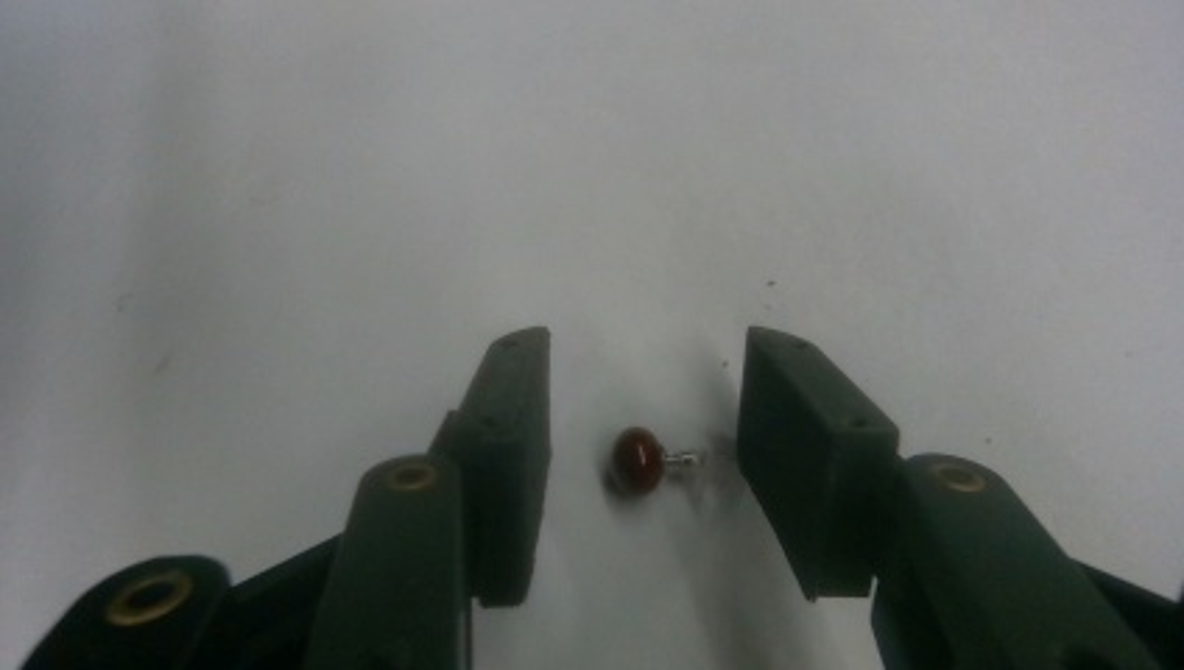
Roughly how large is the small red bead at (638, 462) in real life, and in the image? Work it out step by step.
Actual span ≈ 1.1 cm
Edge pixels: (638, 428), (638, 492)
Span in pixels = 492 − 428 = 64 px
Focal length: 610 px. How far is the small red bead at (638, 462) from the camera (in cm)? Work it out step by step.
Depth = focal length × actual span / span in pixels = 610 × 1.1 / 64 = 10.5 cm
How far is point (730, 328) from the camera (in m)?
0.123
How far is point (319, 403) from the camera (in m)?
0.116
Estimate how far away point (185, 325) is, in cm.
12.4
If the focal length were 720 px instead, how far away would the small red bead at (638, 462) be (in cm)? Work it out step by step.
Depth = focal length × actual span / span in pixels = 720 × 1.1 / 64 = 12.4 cm
